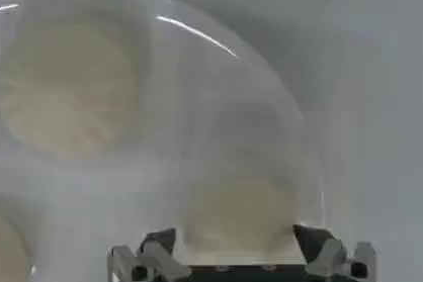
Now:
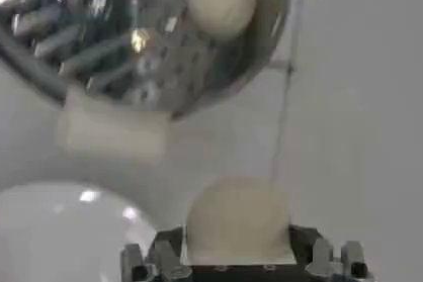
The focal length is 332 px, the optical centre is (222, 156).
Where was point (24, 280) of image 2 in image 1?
[47, 173]
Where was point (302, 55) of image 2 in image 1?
out of view
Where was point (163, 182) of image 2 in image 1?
out of view
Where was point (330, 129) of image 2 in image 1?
out of view
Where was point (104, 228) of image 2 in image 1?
[178, 70]
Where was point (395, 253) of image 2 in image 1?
out of view
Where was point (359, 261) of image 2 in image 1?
on the gripper
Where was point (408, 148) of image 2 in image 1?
out of view
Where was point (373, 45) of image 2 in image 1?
out of view
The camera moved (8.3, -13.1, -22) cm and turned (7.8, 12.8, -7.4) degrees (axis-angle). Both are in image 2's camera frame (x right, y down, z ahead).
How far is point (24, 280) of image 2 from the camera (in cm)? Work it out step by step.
In image 1: (47, 173)
Lens distortion: small
With the camera's turn undone = (47, 173) rotated by (-7.8, -12.8, 7.4) degrees = (-70, 193)
Disparity in x = -70 − 24 = -94 px
Pixels from centre = -70 − 222 = -292 px
Depth = (focal length × move right − pixels from centre × move ahead) ÷ disparity = (332 × 8.3 − (-292) × (-22)) ÷ (-94) = (2755.6 − 6424) ÷ (-94) = -3668.4 ÷ (-94) = 39.0 cm
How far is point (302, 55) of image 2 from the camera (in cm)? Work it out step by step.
In image 1: out of view, so can't triangulate
Depth ≈ 63.6 cm
